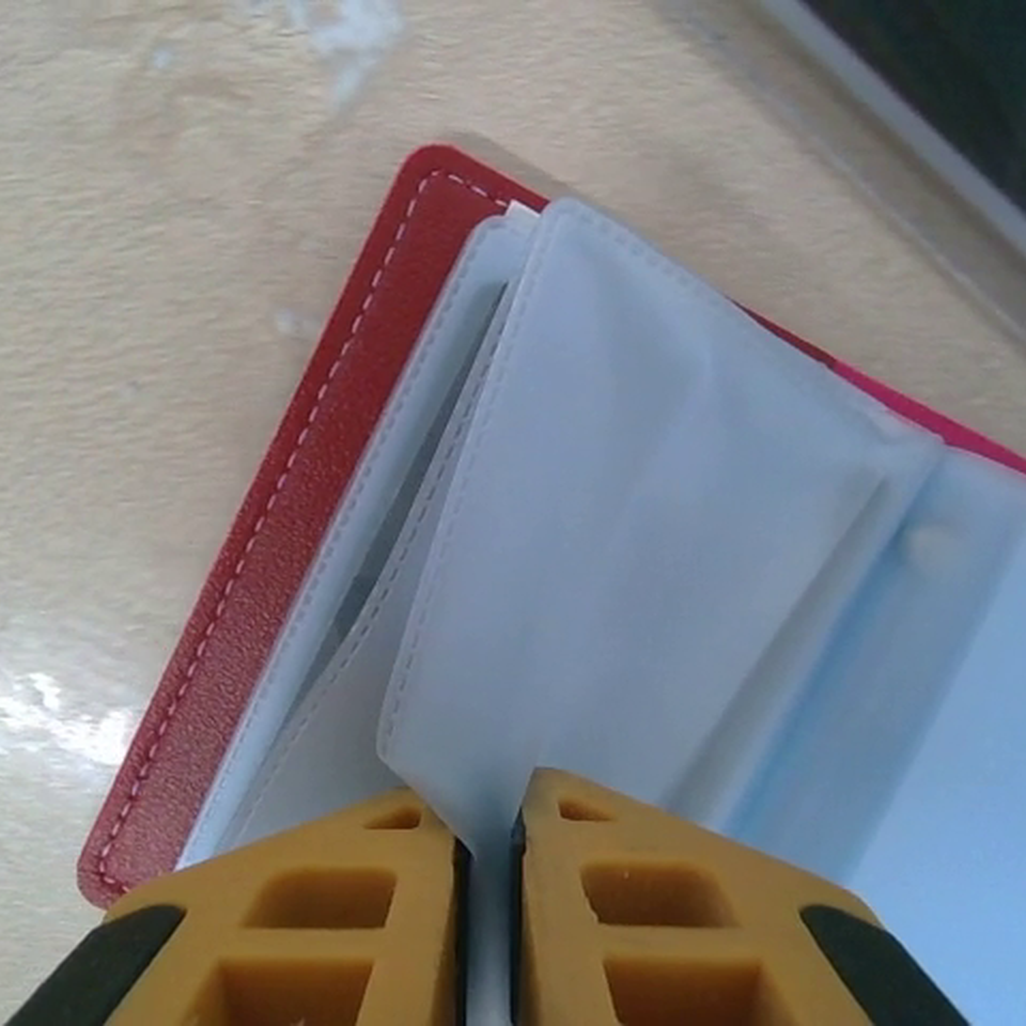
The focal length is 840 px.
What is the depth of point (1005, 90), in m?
0.10
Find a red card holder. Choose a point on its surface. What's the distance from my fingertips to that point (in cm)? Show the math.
Where the fingertips would meet: at (492, 811), depth ≈ 9.4 cm
Red card holder: at (445, 193), depth ≈ 10.2 cm
Forward = object depth − fingertip depth = 10.2 − 9.4 = 0.8 cm
Right of the fingertips ≈ -0.6 cm
Down from the fingertips ≈ -7.2 cm
Straight-line distance = √(forward² + right² + down²) = √(0.8² + (-0.6)² + (-7.2)²) = 7.3 cm
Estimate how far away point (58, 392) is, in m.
0.10
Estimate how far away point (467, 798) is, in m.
0.08
